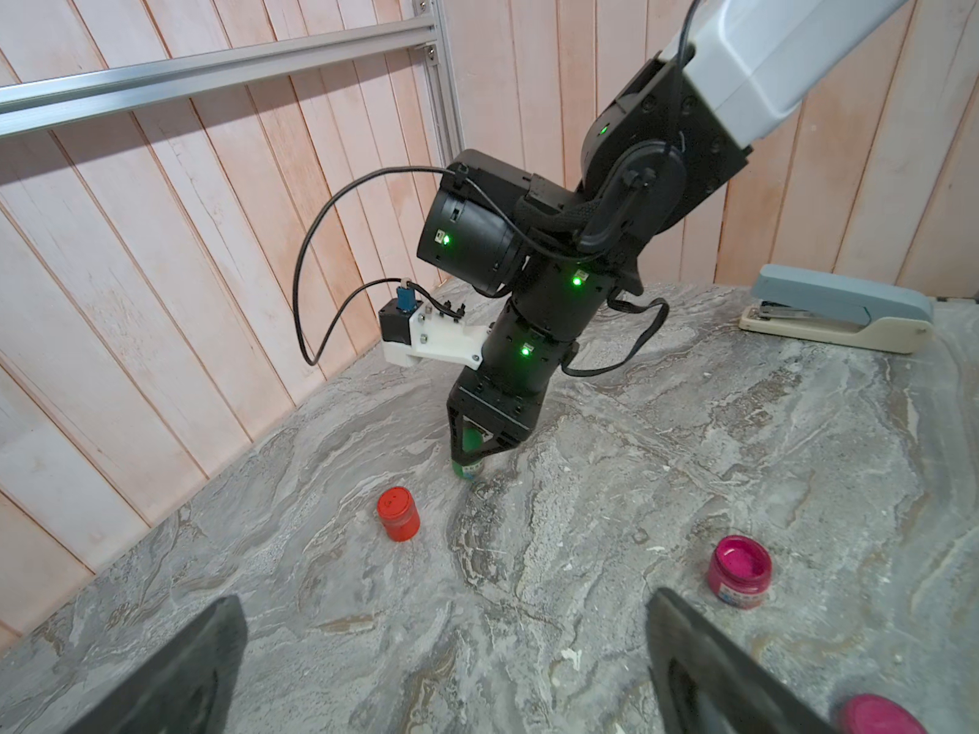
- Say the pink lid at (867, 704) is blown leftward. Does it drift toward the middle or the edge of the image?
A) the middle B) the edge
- A) the middle
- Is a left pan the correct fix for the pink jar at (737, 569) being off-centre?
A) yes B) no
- B) no
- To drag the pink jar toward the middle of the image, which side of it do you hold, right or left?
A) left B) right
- A) left
